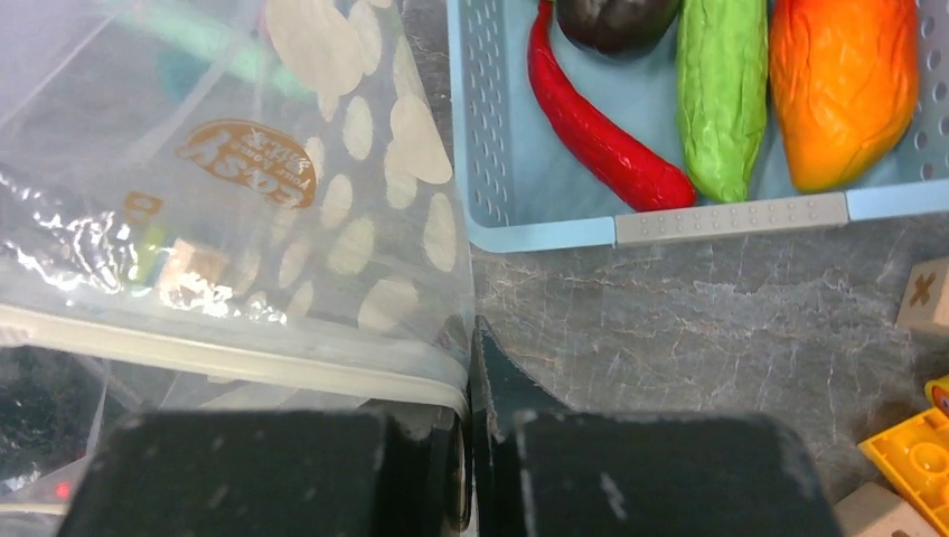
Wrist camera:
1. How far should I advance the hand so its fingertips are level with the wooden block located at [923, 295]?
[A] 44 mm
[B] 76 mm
A
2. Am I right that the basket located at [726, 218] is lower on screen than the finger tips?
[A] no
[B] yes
A
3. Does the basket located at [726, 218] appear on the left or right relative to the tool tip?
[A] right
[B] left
A
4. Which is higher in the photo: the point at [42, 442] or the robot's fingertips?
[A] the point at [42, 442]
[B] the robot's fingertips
B
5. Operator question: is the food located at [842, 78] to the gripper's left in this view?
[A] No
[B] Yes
A
